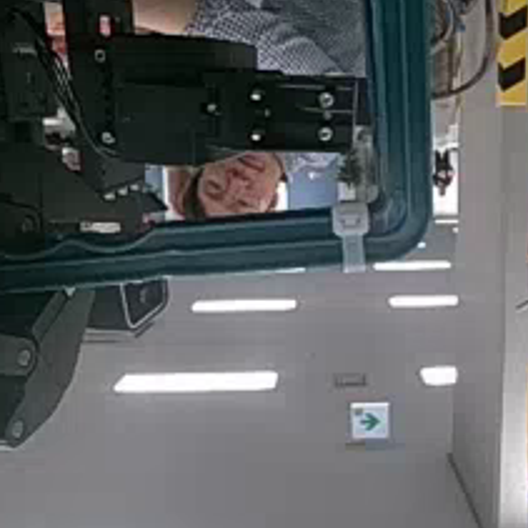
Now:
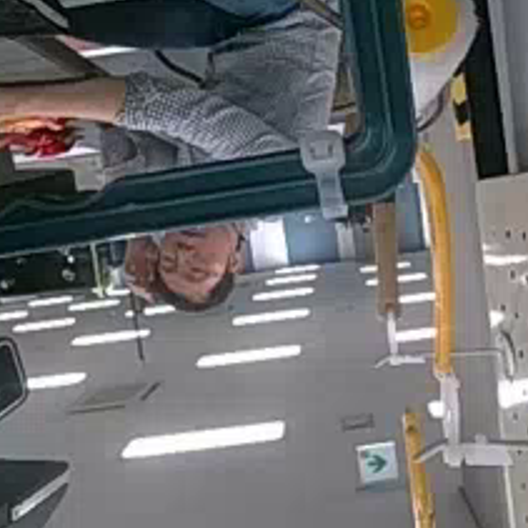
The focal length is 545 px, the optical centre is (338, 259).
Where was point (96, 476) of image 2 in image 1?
[87, 405]
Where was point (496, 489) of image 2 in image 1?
[488, 458]
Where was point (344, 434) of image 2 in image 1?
[335, 390]
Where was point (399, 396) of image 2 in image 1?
[397, 358]
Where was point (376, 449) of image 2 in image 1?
[370, 408]
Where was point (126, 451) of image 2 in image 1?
[118, 385]
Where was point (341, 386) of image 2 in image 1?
[336, 344]
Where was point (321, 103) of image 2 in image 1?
hidden
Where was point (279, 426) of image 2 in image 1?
[271, 376]
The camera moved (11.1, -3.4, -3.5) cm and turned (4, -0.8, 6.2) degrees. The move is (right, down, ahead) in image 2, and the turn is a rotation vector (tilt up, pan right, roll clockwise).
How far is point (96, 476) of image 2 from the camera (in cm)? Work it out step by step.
Match in image 1: (87, 405)
Lens distortion: small
Corrected for the turn = (87, 405) rotated by (-4, 0.8, -6.2) degrees = (110, 472)
Shift in x = 110 - 96 = 14 px
Pixels from centre = 110 - 338 = -228 px
Depth = (focal length · move right - pixels from centre · move ahead) / shift = (545 · 11.1 - (-228) · (-3.5)) / 14 = (6049.5 - 798) / 14 = 5251.5 / 14 = 375.1 cm
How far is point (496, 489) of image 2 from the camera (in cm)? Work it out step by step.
Match in image 1: (488, 458)
Lens distortion: small
Corrected for the turn = (488, 458) rotated by (-4, 0.8, -6.2) degrees = (524, 485)
Shift in x = 524 - 496 = 28 px
Pixels from centre = 524 - 338 = 186 px
Depth = (focal length · move right - pixels from centre · move ahead) / shift = (545 · 11.1 - 186 · (-3.5)) / 28 = (6049.5 - (-651)) / 28 = 6700.5 / 28 = 239.3 cm
